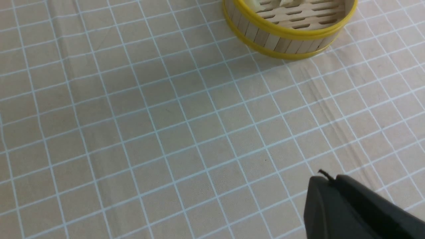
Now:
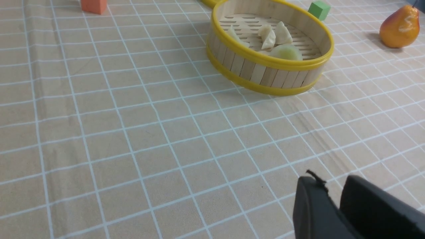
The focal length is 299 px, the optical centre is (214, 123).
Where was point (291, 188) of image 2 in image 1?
[291, 161]
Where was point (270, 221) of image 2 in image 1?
[269, 190]
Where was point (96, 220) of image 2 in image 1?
[132, 192]
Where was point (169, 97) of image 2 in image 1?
[185, 70]
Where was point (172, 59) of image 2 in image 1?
[188, 22]
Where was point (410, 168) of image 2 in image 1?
[408, 136]
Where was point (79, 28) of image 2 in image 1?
out of view
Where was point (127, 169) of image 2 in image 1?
[152, 147]
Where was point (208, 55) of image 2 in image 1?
[224, 14]
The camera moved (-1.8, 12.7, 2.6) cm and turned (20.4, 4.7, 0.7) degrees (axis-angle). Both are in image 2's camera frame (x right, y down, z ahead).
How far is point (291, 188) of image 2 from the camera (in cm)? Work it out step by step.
Same point in image 1: (291, 161)
Lens distortion: small
With the camera's turn undone = (291, 161) rotated by (-20.4, -4.7, -0.7) degrees = (274, 277)
Disparity in y = 277 − 188 = 89 px
Pixels from centre = 277 − 123 = 154 px
Depth = (focal length × move down − pixels from centre × move ahead) ÷ disparity = (299 × 12.7 − 154 × 2.6) ÷ 89 = (3797.3 − 400.4) ÷ 89 = 3396.9 ÷ 89 = 38.2 cm
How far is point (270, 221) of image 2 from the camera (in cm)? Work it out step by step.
Same point in image 1: (269, 190)
Lens distortion: small
With the camera's turn undone = (269, 190) rotated by (-20.4, -4.7, -0.7) degrees = (252, 315)
Disparity in y = 315 − 221 = 94 px
Pixels from centre = 315 − 123 = 192 px
Depth = (focal length × move down − pixels from centre × move ahead) ÷ disparity = (299 × 12.7 − 192 × 2.6) ÷ 94 = (3797.3 − 499.2) ÷ 94 = 3298.1 ÷ 94 = 35.1 cm
